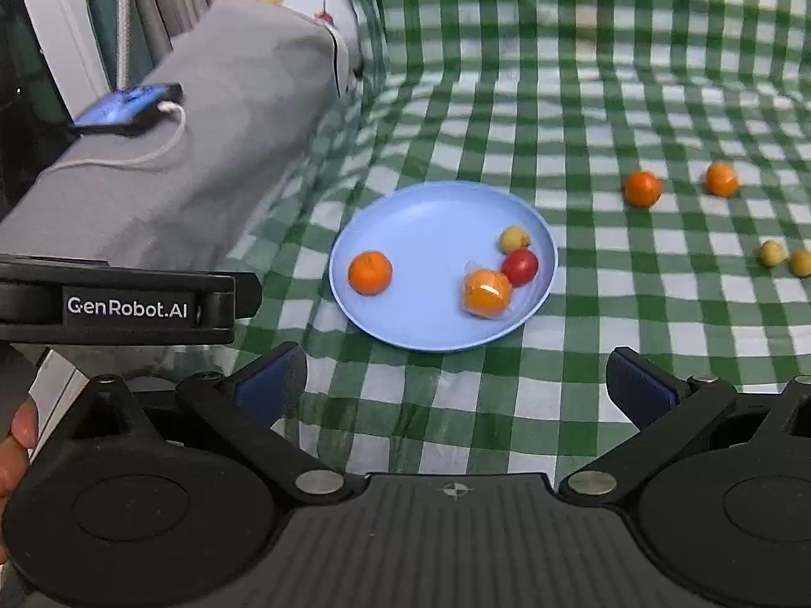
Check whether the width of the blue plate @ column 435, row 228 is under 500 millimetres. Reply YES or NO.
YES

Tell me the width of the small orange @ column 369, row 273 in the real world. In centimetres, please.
3.8 centimetres wide.

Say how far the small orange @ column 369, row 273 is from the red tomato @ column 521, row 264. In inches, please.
5.0 inches or so.

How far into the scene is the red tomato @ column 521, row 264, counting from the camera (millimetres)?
The depth is 380 millimetres.

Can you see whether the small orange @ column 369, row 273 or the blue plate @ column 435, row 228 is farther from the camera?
Looks like the blue plate.

